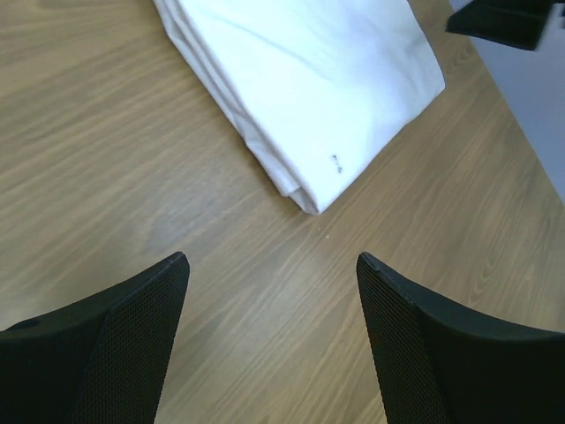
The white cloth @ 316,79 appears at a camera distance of 30 centimeters.
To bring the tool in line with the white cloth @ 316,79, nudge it right.
